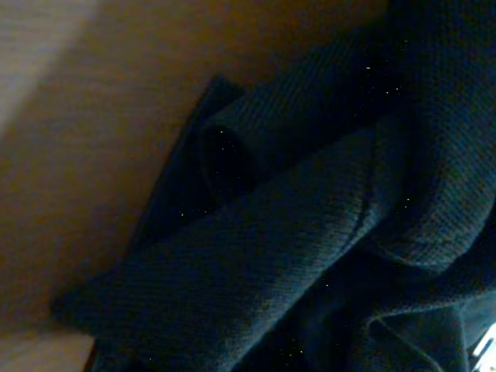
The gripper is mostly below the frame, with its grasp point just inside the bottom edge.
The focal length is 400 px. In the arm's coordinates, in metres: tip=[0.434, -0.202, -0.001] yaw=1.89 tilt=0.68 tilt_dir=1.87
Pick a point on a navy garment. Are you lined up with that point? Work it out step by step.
Navy garment: at (432, 216)
Where the gripper would land if it went straight down: (169, 342)
Error right in the image ~ 0.030 m
Error up in the image ~ 0.042 m
Image right, in the arm's axes = (cos(yaw), sin(yaw)) = (cos(1.89), sin(1.89)) = (-0.314, 0.949)
Image up, in the arm's axes = (-sin(yaw), cos(yaw)) = (-0.949, -0.314)
Move = error right * image right + error up * image up = 0.030 * (-0.314, 0.949) + 0.042 * (-0.949, -0.314) = (-0.049, 0.015) m
Goal = tip + move = (0.434, -0.202) + (-0.049, 0.015) = (0.385, -0.187) m
Distance to move = sqrt((-0.049)**2 + 0.015**2) = 0.051 m
Lined up (within 0.02 m)? 0.051 >= 0.02, so no
